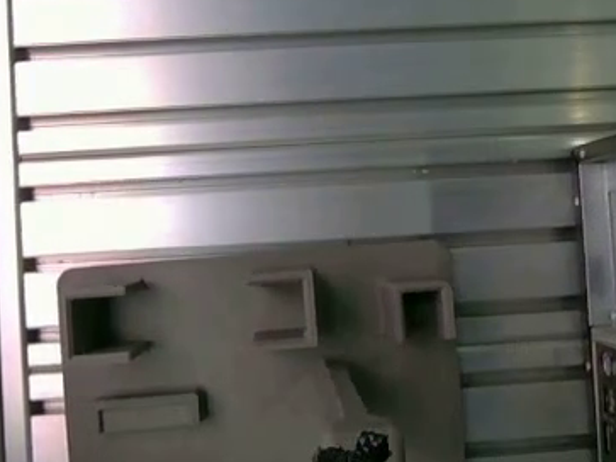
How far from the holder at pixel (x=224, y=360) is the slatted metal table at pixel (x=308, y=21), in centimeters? 19.7
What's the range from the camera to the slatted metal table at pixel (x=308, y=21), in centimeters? 38.3
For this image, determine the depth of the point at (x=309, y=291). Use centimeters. 33.7
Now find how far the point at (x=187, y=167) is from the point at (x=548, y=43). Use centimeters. 22.0
